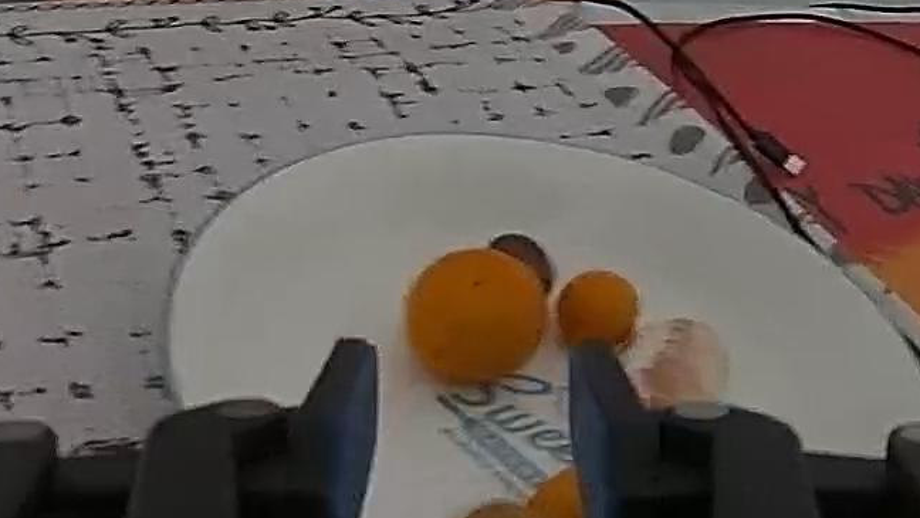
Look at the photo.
- Determine whether the orange at (472, 308) is narrower than 0.02 m.
- nope
